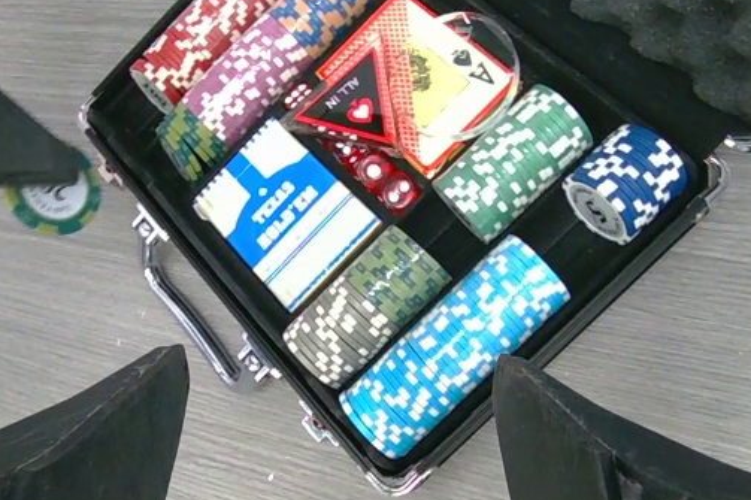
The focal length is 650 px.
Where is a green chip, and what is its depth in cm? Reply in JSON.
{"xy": [57, 208], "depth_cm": 25.4}
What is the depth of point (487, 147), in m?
0.294
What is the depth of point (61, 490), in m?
0.088
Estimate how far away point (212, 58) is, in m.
0.365
